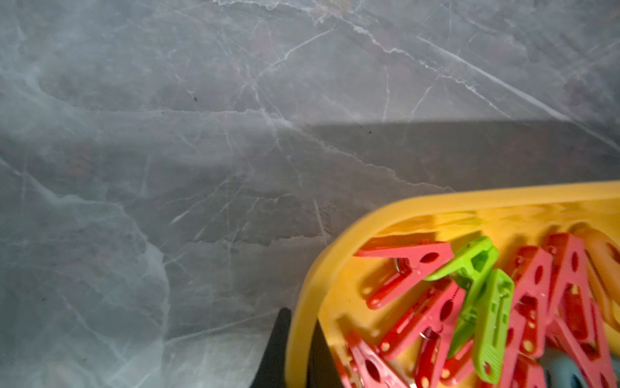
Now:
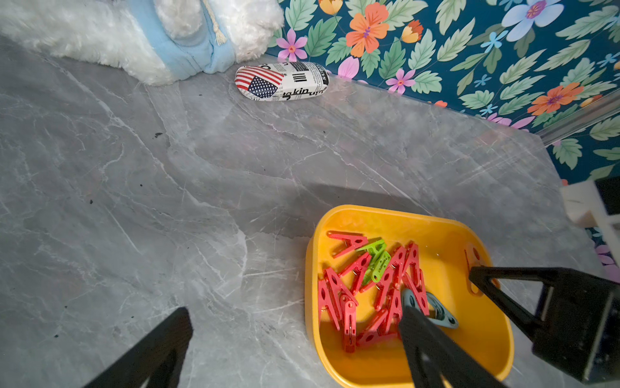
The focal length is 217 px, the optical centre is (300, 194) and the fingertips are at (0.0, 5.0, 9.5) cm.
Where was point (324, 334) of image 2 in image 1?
out of view
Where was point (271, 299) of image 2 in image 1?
[229, 383]
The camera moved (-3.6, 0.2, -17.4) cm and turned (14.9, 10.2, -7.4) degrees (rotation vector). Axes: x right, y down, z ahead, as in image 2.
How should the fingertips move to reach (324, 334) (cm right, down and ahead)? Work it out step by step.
In image 1: out of view, so can't triangulate
Depth by eye: about 25.0 cm
Right of the camera: about 2.7 cm
Down from the camera: about 15.1 cm
From the fingertips = (right, down, depth) - fingertips = (2.7, 15.1, 25.0) - (0.0, 5.0, 9.5) = (2.7, 10.1, 15.5) cm
If I closed now, would that point be between the fingertips? no
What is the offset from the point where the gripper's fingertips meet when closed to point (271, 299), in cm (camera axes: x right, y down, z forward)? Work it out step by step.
In image 1: (229, 383)
Lens distortion: small
With the camera's turn undone = (229, 383) rotated by (-14.9, -10.2, 7.4) degrees = (105, 529)
Shift in y = 529 - 299 = 230 px
Pixels from centre = 529 - 194 = 335 px
Depth = (focal length * move down - pixels from centre * move ahead) / shift = (217 * 0.2 - 335 * (-17.4)) / 230 = (43.4 - (-5829)) / 230 = 5872.4 / 230 = 25.5 cm
Right of the camera: about -3.4 cm
Down from the camera: about 11.5 cm
From the fingertips = (right, down, depth) - fingertips = (-3.4, 11.5, 25.5) - (0.0, 5.0, 9.5) = (-3.4, 6.5, 16.0) cm
If I closed now, would that point be between the fingertips? no
